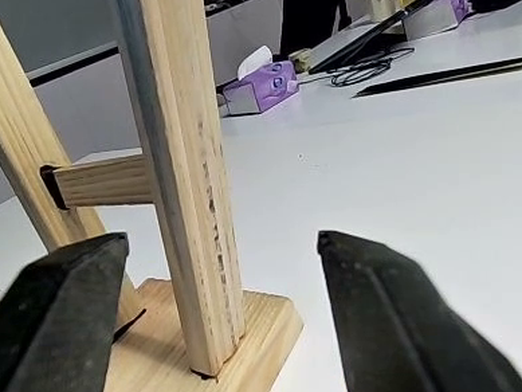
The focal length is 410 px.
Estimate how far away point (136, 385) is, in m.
0.230
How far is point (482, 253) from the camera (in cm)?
25.2
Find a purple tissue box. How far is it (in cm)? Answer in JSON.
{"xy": [269, 85], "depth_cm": 74.4}
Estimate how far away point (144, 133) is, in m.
0.163
